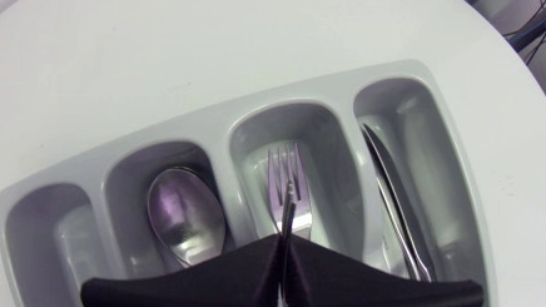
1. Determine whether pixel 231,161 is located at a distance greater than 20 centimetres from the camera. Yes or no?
No.
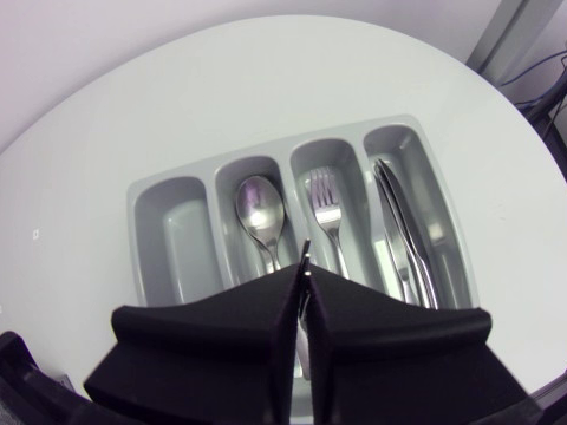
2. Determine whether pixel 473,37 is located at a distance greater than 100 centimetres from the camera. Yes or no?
No.
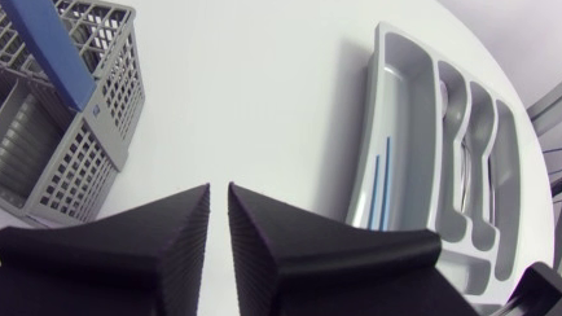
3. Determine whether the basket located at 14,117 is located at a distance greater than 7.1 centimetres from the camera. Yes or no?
Yes.
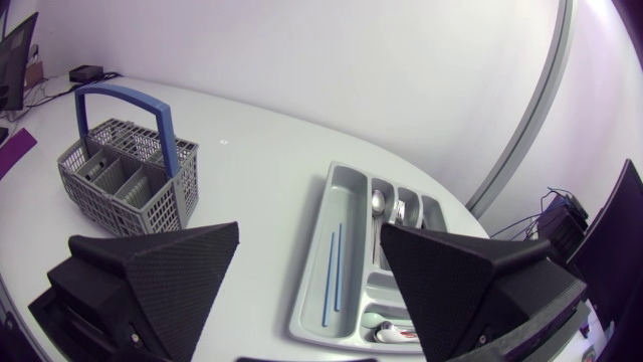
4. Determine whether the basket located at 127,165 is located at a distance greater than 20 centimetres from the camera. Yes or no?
Yes.
